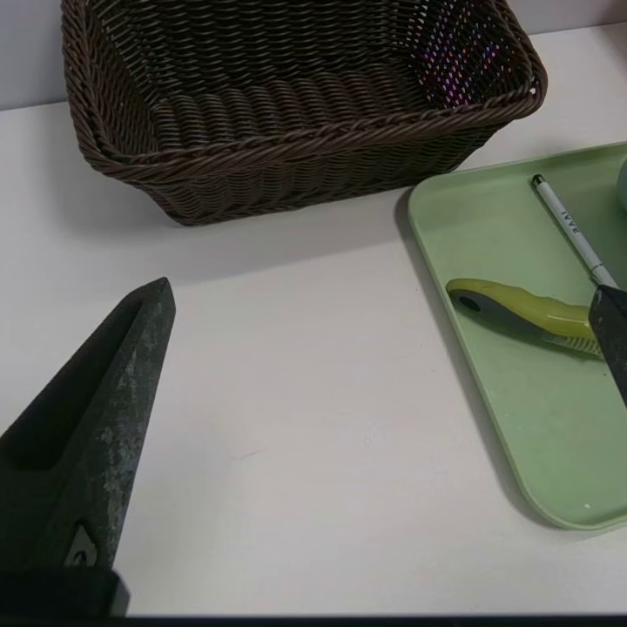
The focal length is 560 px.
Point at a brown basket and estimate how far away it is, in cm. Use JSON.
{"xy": [262, 105], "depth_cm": 46.6}
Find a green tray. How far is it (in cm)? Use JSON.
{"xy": [490, 238], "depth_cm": 41.8}
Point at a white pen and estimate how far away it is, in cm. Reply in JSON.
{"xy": [544, 190], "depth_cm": 43.4}
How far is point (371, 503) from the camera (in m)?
0.32
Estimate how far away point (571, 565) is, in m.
0.31
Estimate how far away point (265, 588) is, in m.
0.30
